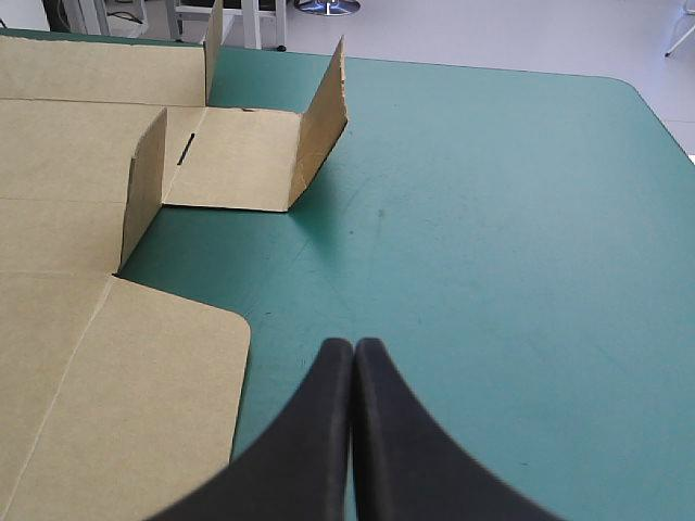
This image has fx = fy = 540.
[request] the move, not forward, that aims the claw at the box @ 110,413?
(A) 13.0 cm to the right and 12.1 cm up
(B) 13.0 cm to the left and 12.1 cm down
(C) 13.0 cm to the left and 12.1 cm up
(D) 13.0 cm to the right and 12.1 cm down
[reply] B
